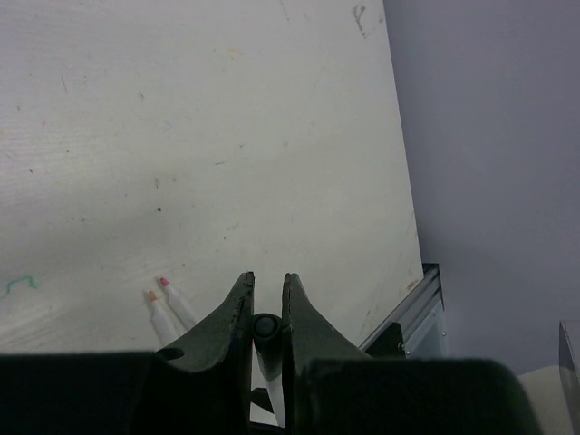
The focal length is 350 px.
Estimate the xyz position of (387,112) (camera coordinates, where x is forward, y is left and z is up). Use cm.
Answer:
(56.4, -14.7, 17.2)

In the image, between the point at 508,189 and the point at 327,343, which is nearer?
the point at 327,343

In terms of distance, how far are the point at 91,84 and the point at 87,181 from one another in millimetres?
66

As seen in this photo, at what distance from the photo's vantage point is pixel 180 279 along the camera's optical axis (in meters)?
0.282

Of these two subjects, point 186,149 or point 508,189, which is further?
point 508,189

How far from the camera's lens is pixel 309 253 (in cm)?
40.4

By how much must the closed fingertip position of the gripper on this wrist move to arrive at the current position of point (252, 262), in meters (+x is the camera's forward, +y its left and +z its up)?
(0.191, 0.033, -0.016)

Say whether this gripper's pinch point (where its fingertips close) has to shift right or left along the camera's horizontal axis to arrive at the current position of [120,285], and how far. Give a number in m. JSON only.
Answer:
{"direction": "left", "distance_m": 0.115}

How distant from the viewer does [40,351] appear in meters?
0.210

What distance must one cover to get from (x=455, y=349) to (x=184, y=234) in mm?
642

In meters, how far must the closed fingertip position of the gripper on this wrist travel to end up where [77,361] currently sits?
0.116

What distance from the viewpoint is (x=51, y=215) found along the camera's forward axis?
0.217m

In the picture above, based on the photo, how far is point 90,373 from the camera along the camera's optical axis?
3.2 centimetres

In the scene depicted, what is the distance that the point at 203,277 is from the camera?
298 mm

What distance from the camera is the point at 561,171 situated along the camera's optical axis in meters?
0.518

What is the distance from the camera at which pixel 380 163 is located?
540 millimetres

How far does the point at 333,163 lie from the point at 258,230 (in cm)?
15.4

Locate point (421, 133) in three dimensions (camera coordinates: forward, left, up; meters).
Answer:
(0.626, -0.224, 0.154)

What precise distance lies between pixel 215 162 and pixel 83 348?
0.562 feet

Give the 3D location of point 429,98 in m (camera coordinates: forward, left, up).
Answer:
(0.603, -0.229, 0.210)

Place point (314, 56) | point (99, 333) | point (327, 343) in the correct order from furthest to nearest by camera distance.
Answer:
point (314, 56) → point (99, 333) → point (327, 343)

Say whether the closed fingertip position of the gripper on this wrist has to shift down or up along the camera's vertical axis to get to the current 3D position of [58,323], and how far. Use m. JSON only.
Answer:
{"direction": "down", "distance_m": 0.040}

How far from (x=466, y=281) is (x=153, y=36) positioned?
62.8cm

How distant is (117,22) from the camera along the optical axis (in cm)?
25.0

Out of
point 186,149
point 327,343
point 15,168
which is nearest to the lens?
point 327,343

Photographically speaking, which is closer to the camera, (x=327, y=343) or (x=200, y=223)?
(x=327, y=343)

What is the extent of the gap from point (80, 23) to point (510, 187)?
59.7 centimetres
